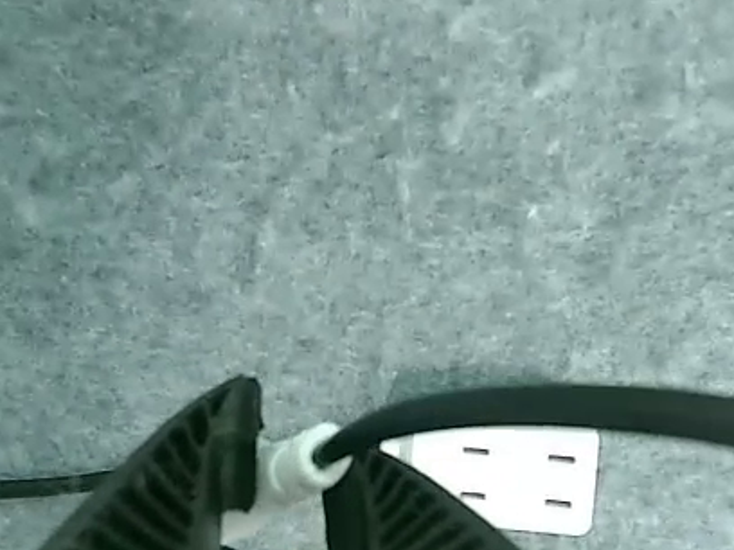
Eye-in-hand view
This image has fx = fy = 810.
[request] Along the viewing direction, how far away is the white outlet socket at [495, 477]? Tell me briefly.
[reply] That's 21.7 centimetres.
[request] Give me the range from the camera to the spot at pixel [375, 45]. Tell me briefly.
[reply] About 21.7 centimetres from the camera.
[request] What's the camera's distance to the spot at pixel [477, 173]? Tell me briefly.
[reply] Maybe 21.8 centimetres.
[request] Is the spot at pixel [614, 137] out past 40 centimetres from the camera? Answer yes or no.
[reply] No.
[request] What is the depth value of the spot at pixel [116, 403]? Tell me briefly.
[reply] Approximately 23.2 centimetres.
